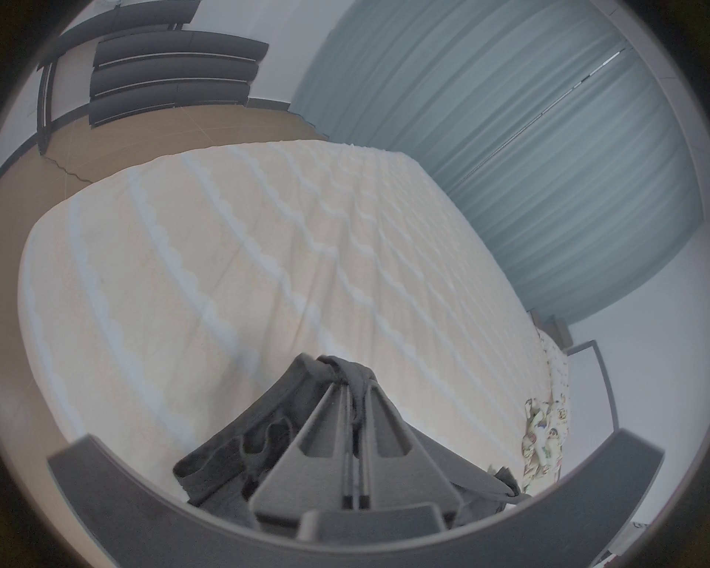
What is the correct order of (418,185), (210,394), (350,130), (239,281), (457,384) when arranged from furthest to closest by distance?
1. (350,130)
2. (418,185)
3. (457,384)
4. (239,281)
5. (210,394)

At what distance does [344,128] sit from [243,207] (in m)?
1.705

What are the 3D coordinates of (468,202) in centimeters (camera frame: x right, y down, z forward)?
(84.2, -60.0, 122.1)

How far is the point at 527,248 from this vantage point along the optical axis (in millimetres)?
1138

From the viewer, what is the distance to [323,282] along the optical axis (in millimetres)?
217

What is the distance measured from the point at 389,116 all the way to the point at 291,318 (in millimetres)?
1661

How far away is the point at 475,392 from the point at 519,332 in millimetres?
654

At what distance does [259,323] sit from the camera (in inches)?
6.21

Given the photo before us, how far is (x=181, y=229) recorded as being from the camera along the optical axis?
145 mm

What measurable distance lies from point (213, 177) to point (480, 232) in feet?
5.269

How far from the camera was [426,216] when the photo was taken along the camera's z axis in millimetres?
556

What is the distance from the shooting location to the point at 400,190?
21.27 inches

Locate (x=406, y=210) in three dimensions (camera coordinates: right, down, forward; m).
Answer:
(0.139, -0.193, 0.480)

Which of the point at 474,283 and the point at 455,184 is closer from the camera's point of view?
the point at 474,283

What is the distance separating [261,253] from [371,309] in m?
0.145

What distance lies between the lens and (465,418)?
0.814 ft

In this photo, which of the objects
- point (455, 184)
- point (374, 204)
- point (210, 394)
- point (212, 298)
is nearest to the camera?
point (210, 394)

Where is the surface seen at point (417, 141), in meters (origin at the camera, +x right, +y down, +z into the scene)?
(0.466, -1.049, 1.174)

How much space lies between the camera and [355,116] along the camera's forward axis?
1267mm

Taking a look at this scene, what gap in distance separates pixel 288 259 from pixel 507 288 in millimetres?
1176

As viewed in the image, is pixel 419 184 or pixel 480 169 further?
pixel 480 169

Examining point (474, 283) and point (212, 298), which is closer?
point (212, 298)

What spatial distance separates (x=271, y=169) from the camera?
25.2 cm
